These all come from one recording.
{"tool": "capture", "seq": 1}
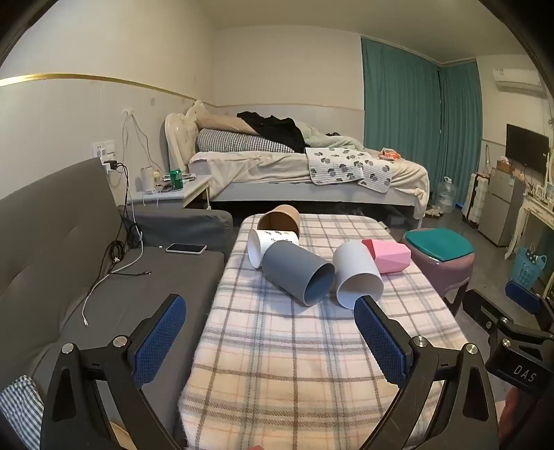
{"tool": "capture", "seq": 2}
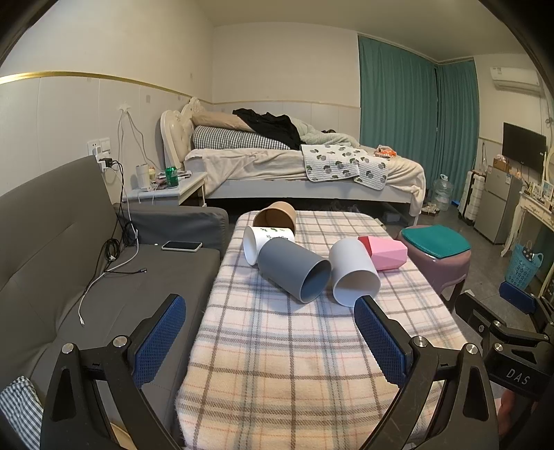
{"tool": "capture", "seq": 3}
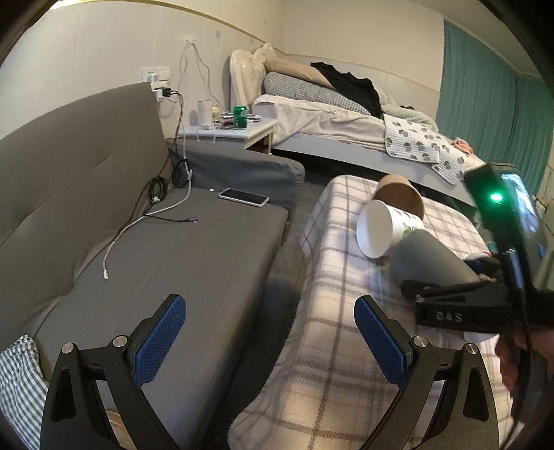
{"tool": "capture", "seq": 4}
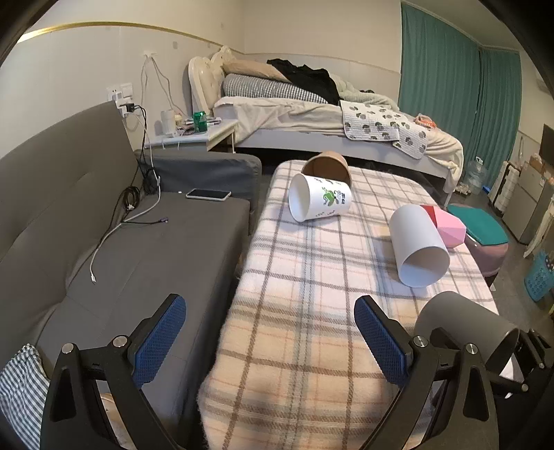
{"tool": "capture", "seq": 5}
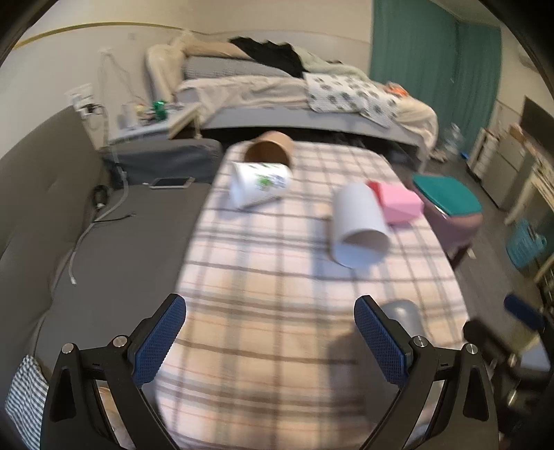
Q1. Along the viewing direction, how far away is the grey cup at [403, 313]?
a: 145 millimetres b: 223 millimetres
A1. a

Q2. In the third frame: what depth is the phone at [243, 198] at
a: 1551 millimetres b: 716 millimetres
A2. b

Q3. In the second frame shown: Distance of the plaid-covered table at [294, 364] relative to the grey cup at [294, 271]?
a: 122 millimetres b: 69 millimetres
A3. a

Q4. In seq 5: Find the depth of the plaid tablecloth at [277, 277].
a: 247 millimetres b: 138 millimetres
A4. a

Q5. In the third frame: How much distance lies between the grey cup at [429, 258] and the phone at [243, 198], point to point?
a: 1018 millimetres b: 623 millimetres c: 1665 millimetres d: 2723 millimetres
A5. b

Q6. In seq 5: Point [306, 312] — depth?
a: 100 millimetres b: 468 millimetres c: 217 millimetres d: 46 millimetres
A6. c

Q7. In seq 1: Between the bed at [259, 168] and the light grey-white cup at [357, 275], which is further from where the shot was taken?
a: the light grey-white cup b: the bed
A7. b

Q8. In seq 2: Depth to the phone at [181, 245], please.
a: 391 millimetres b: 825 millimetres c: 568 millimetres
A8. b

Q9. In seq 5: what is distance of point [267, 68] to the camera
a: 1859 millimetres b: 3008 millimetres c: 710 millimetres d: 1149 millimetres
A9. d

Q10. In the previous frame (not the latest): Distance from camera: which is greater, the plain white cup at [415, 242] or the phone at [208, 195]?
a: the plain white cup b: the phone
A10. b

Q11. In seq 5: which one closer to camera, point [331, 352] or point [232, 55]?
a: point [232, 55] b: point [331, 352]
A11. b

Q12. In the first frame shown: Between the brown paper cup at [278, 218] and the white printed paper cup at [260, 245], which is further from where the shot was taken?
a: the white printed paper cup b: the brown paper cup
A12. b

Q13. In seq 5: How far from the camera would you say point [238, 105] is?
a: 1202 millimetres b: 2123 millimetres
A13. a

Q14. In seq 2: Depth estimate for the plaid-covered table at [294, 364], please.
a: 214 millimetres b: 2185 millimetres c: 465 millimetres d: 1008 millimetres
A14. a

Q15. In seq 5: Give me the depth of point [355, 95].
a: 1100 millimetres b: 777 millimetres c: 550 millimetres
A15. a

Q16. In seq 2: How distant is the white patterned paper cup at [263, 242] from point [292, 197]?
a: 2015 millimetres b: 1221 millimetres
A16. b

